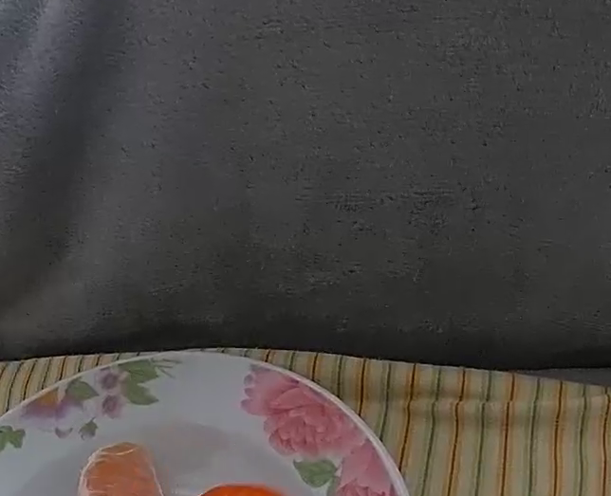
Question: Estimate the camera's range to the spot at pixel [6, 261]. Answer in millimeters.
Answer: 222 mm

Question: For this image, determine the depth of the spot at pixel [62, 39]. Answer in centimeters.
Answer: 16.3 cm

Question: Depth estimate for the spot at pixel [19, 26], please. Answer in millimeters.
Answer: 163 mm

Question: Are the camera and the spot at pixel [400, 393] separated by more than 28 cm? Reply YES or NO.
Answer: NO

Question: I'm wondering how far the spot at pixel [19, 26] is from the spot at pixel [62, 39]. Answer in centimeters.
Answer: 1.7 cm

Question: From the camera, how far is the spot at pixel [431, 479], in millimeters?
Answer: 182 mm

